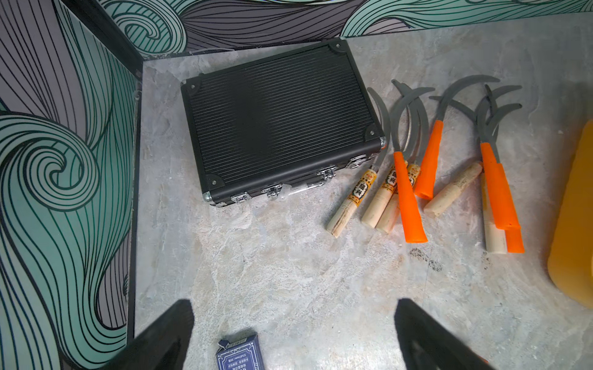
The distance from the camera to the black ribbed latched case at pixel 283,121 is 13.1 in.
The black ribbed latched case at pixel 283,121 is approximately 11.5 in in width.
